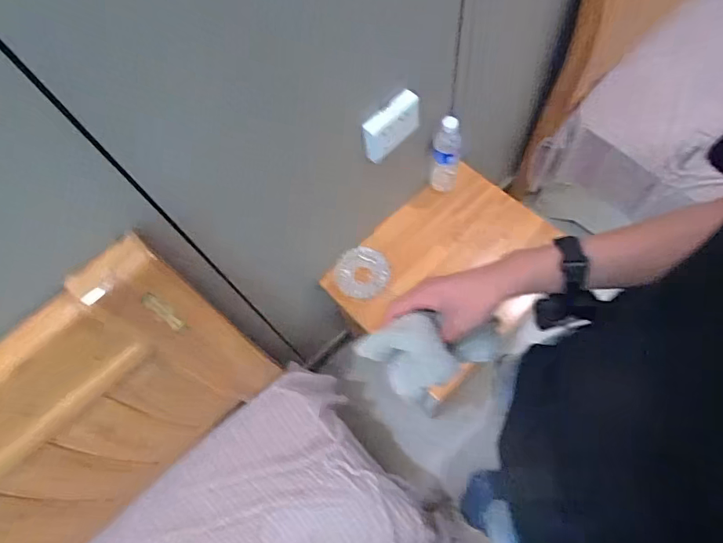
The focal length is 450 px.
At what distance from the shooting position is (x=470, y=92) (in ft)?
5.323

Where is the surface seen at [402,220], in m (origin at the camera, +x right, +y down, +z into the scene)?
(0.105, -0.131, 1.162)

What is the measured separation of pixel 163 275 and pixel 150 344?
0.461 ft

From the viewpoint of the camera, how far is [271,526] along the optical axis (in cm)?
96.7

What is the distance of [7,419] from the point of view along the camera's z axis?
60.9cm

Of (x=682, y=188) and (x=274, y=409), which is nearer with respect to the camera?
(x=274, y=409)

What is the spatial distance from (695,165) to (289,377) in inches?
48.61

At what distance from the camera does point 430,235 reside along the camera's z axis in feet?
3.731

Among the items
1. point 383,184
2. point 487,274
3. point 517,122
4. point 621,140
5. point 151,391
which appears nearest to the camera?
point 487,274

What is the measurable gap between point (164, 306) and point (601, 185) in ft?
4.340

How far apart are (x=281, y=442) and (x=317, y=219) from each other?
0.534 m

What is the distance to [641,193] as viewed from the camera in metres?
1.330

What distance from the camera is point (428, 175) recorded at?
46.18 inches

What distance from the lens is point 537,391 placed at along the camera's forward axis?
1.646 feet

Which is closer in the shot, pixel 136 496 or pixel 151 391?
pixel 151 391

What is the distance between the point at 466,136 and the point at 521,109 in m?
0.228

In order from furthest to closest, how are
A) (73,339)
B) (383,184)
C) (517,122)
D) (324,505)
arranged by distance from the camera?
1. (517,122)
2. (383,184)
3. (324,505)
4. (73,339)

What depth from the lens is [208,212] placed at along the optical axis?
3.330 feet

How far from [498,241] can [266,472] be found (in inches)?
29.84

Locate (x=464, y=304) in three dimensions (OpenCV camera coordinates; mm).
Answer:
(109, 34, 481)

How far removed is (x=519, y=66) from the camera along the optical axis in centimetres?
161.4

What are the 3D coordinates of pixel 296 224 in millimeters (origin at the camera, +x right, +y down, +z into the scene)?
(-159, -115, 1119)

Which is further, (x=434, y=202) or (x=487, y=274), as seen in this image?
(x=434, y=202)
